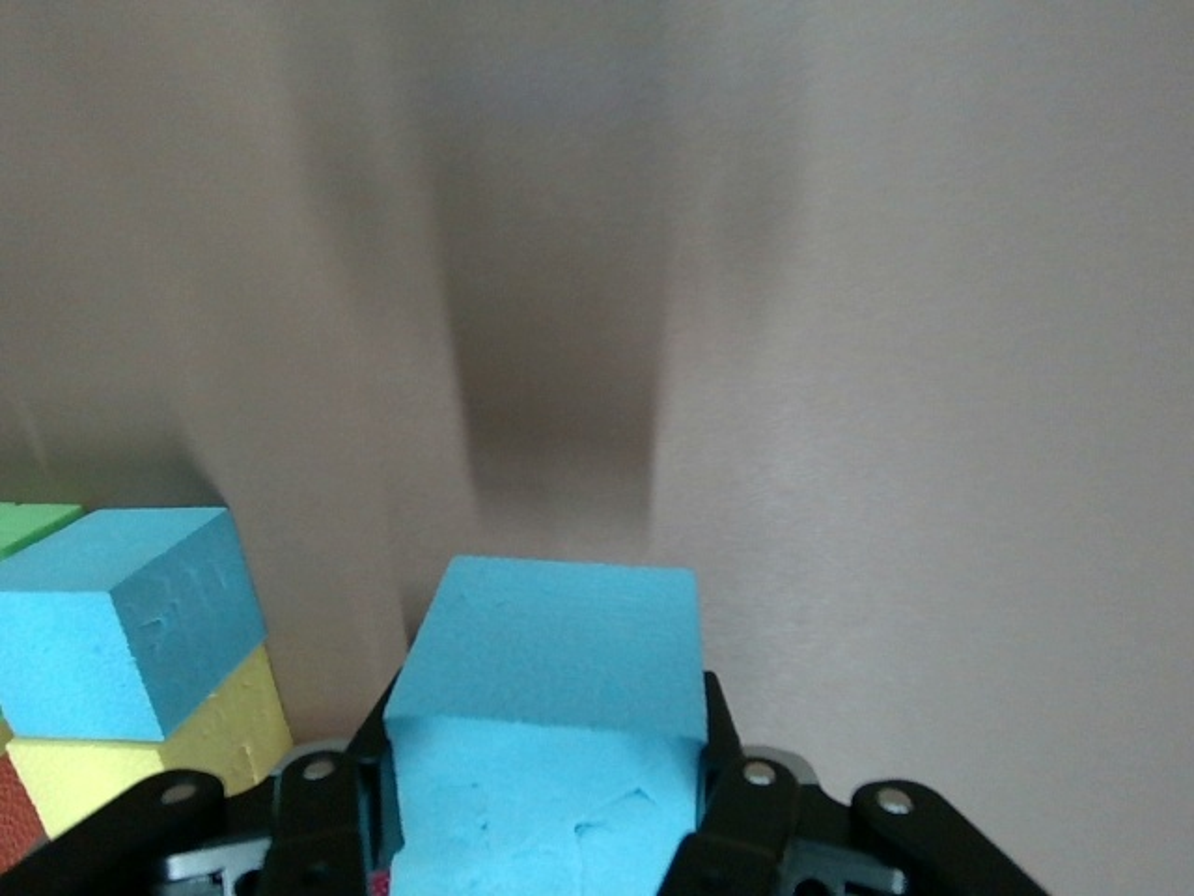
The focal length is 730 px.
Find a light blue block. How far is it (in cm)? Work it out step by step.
Pixel: (545, 714)
Endpoints: (387, 727), (706, 727)
Span in pixels = 706 - 387 = 319 px
Physical span ~ 5.6 cm
Depth = focal length * physical span / span in pixels = 730 * 5.6 / 319 = 12.8 cm
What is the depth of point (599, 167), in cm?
21.3
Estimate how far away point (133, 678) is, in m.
0.23
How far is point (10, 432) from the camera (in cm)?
27.5
